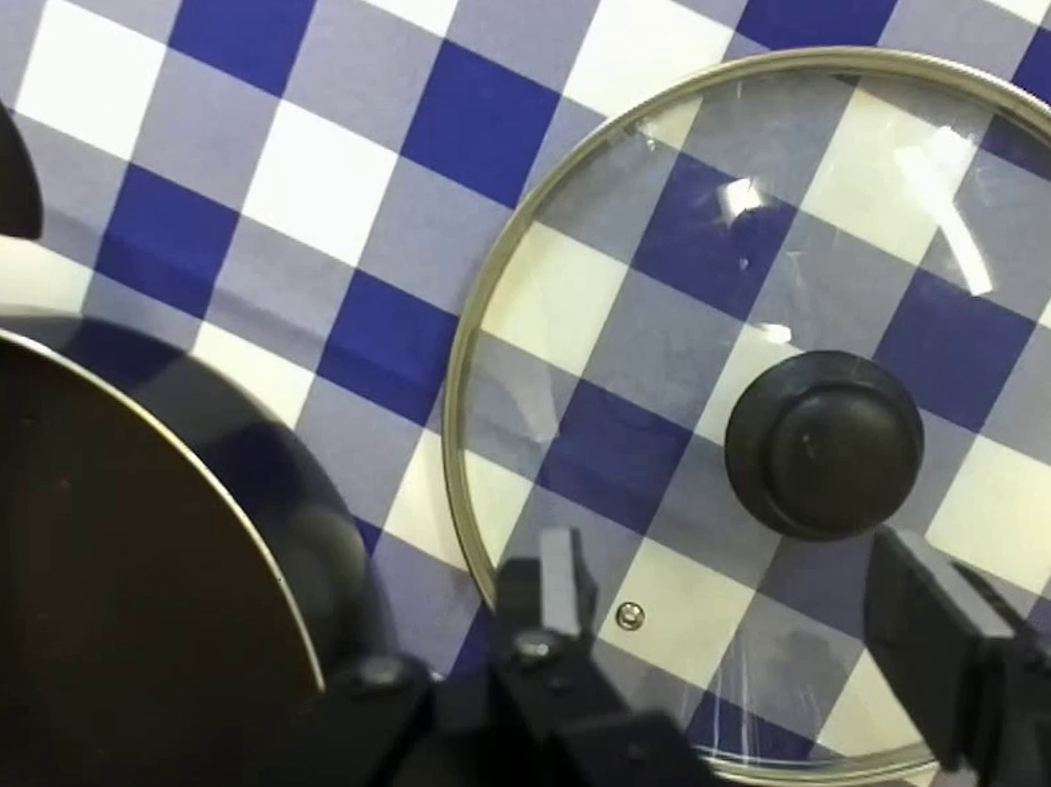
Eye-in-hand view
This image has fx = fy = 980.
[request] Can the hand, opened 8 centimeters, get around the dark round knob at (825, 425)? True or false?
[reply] True.
